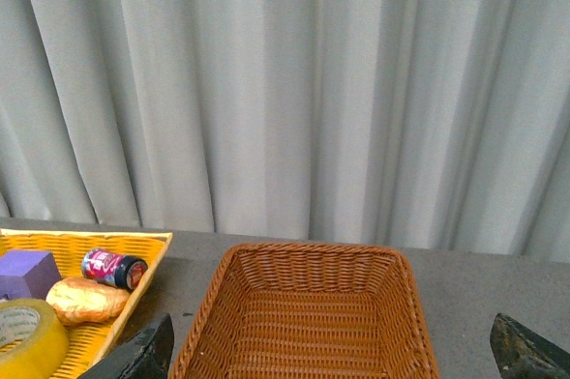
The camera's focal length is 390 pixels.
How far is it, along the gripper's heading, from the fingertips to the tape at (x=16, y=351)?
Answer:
8.0 in.
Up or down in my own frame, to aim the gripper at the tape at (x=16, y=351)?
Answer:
Down.
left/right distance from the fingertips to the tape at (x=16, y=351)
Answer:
Left 11.5 in.
